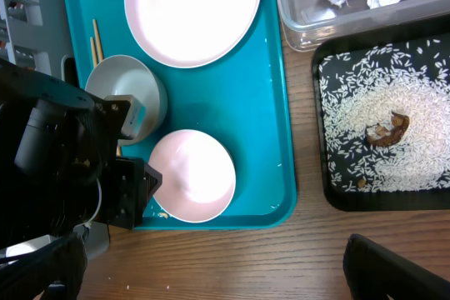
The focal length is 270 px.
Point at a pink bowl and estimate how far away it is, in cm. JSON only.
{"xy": [191, 159], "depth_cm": 38.1}
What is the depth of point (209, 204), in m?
0.373
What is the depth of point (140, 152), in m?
0.411
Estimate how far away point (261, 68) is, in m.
0.340
